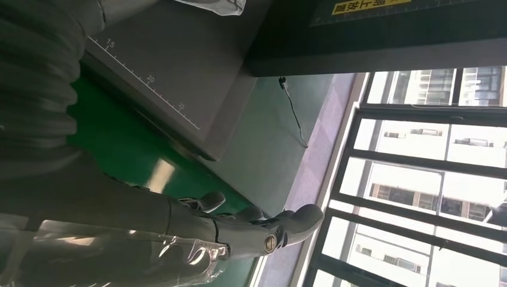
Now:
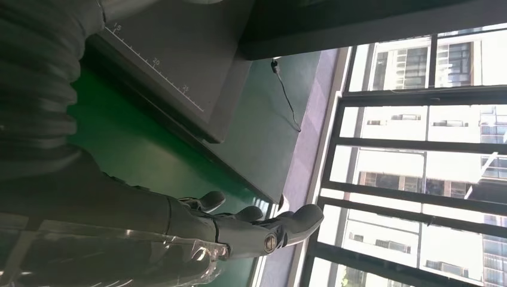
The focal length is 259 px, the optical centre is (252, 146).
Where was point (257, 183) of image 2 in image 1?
[257, 201]
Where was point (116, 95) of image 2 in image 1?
[111, 107]
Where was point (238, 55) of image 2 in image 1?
[243, 71]
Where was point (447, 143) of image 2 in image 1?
[467, 165]
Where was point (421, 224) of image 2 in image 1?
[432, 246]
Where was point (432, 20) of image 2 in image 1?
[451, 54]
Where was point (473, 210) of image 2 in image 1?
[490, 238]
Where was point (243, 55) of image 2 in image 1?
[249, 71]
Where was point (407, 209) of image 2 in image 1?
[419, 230]
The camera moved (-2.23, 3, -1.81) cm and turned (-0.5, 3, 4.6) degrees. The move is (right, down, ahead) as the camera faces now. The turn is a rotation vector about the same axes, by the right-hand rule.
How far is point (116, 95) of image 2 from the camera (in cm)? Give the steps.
In image 1: (111, 107)
Lens distortion: small
With the camera's turn undone = (111, 107) rotated by (0.5, -3, -4.6) degrees = (90, 116)
Shift in x = 90 - 116 = -26 px
Pixels from centre = 90 - 252 = -162 px
Depth = (focal length * move right - pixels from centre * move ahead) / shift = (259 * (-2.23) - (-162) * (-1.81)) / (-26) = (-577.57 - 293.22) / (-26) = -870.79 / (-26) = 33.5 cm
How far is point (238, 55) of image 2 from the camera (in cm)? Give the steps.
In image 1: (243, 71)
Lens distortion: small
With the camera's turn undone = (243, 71) rotated by (0.5, -3, -4.6) degrees = (223, 70)
Shift in x = 223 - 238 = -15 px
Pixels from centre = 223 - 252 = -29 px
Depth = (focal length * move right - pixels from centre * move ahead) / shift = (259 * (-2.23) - (-29) * (-1.81)) / (-15) = (-577.57 - 52.49) / (-15) = -630.06 / (-15) = 42.0 cm
